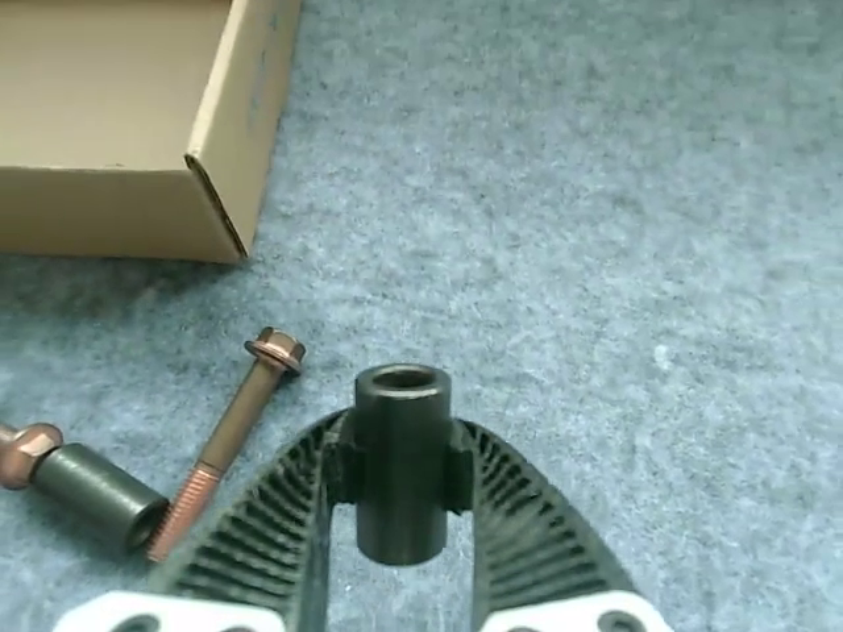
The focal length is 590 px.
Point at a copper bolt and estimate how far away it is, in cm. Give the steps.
Pixel: (277, 352)
Endpoints: (193, 525), (284, 333)
Size in the image = √((284 - 193)² + (525 - 333)²) = 212 px
Actual size ≈ 6.2 cm
Depth = focal length · actual size / size in the image = 590 · 6.2 / 212 = 17.3 cm
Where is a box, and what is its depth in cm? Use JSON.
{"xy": [141, 105], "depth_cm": 24.7}
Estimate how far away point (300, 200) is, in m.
0.229
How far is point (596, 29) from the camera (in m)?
0.271
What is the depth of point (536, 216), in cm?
22.7
